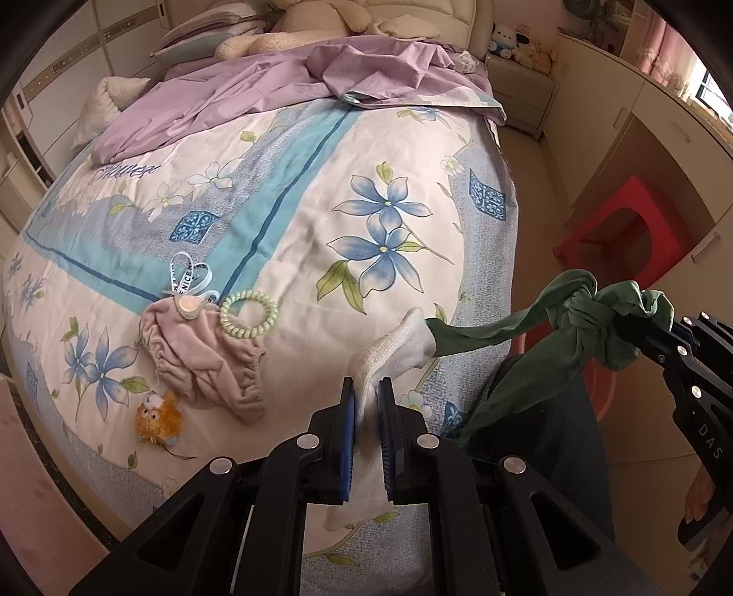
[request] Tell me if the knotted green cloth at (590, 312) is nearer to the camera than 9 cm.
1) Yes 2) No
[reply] 2)
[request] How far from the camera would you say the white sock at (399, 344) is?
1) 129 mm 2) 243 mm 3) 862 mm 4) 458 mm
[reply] 1)
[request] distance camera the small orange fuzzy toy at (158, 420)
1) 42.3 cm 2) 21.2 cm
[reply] 2)
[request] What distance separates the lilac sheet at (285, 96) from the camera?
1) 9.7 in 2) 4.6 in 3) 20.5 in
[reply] 3)
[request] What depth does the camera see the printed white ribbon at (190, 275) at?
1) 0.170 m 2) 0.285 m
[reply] 2)
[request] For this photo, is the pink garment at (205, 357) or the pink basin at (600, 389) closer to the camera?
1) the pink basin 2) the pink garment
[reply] 2)
